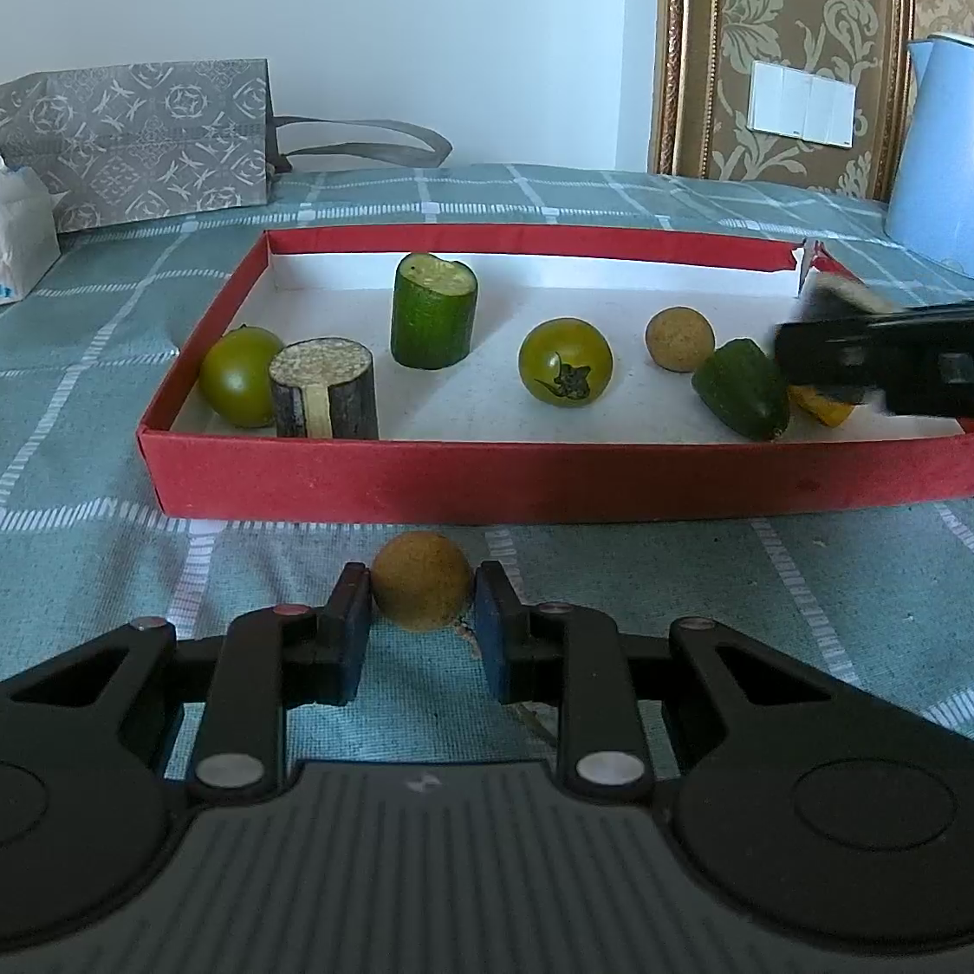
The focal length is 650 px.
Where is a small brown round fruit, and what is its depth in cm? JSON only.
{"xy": [420, 581], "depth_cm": 14.4}
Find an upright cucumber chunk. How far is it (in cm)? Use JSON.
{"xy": [433, 312], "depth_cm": 25.1}
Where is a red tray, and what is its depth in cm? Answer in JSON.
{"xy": [568, 472], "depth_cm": 17.9}
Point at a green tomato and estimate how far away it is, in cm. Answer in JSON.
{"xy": [238, 387], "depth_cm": 21.6}
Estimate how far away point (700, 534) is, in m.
0.190
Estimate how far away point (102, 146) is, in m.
0.421
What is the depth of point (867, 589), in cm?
16.6
